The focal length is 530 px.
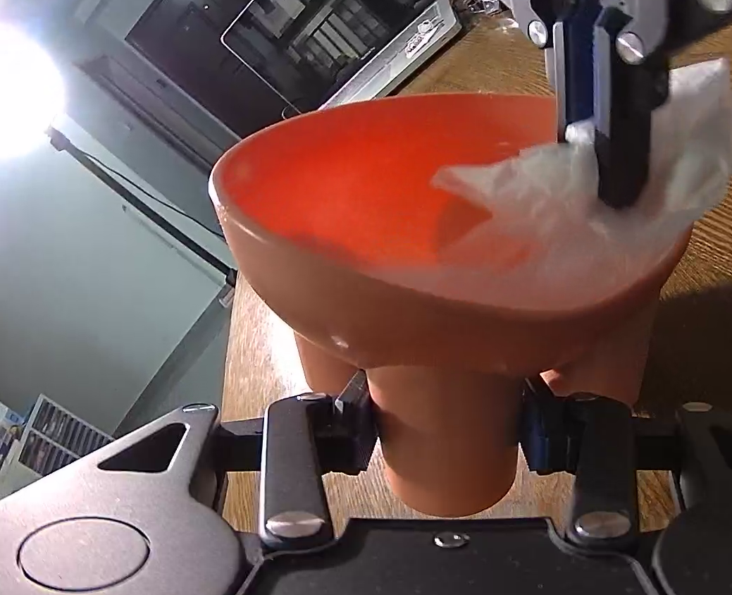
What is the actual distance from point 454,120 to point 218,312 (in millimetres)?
3768

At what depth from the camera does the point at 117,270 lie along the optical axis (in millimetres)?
3528

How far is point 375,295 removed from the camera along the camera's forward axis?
0.096 m

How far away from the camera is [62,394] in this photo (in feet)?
11.995

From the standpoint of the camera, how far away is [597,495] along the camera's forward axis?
68 mm

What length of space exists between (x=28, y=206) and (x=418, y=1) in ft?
11.392

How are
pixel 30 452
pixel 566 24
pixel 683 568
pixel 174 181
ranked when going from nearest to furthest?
1. pixel 683 568
2. pixel 566 24
3. pixel 30 452
4. pixel 174 181

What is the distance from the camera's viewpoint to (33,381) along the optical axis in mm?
3496

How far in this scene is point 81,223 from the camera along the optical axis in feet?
10.943

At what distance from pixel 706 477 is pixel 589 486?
0.018 m

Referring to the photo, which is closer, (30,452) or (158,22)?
(30,452)

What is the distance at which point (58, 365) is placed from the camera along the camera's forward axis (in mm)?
3583

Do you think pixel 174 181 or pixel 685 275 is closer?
pixel 685 275

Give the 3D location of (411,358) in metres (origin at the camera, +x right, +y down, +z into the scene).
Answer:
(0.009, 0.012, 0.103)

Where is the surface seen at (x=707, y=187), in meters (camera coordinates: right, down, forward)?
(0.099, -0.031, 0.129)

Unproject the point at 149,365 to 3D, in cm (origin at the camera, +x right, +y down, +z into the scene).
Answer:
(-170.2, 55.1, 387.8)

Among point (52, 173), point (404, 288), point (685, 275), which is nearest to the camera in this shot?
point (404, 288)

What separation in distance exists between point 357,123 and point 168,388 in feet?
13.039

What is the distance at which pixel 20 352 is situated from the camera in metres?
3.442

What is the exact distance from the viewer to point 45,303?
3427 millimetres

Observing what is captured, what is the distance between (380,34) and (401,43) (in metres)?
0.099

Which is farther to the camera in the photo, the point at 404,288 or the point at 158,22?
the point at 158,22

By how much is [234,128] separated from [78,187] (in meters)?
1.828
